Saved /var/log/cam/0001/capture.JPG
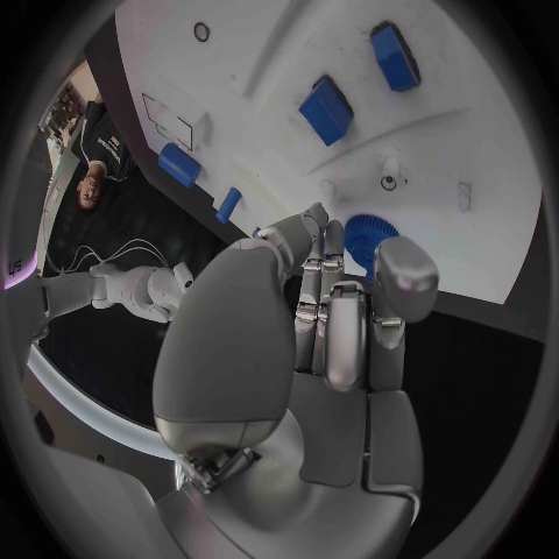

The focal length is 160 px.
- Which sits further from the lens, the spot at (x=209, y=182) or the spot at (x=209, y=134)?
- The spot at (x=209, y=182)
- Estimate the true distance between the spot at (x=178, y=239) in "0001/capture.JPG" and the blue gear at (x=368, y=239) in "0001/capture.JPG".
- About 839 mm
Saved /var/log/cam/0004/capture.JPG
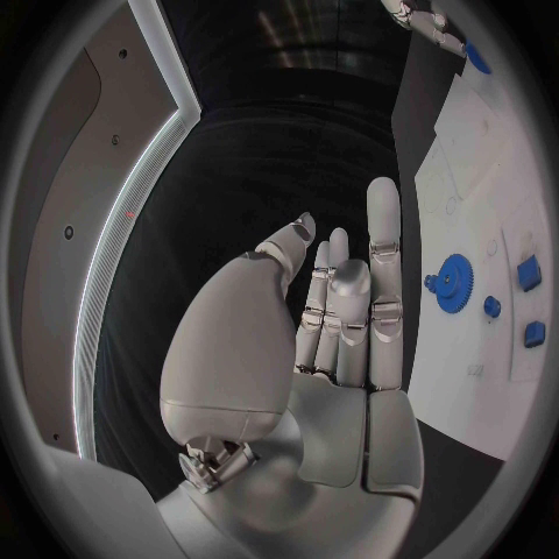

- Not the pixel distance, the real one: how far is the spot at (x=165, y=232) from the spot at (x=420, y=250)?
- About 1116 mm
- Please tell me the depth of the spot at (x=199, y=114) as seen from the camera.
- About 1105 mm
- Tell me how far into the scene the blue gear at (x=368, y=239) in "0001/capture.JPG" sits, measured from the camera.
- About 124 mm
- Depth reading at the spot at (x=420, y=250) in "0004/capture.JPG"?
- About 238 mm
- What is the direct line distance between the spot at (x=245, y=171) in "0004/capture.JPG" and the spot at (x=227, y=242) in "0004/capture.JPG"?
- About 354 mm
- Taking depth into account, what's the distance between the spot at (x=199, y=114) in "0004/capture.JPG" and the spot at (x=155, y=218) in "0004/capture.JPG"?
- About 1000 mm
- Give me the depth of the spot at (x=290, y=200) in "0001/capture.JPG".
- About 164 mm
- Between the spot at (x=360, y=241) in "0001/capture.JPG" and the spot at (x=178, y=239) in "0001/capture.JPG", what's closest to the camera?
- The spot at (x=360, y=241) in "0001/capture.JPG"
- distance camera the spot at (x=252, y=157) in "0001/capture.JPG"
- About 136 mm
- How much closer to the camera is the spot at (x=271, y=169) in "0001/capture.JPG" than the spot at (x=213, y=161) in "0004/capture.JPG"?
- 721 mm
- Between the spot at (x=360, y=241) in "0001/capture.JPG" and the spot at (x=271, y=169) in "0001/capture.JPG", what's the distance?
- About 98 mm
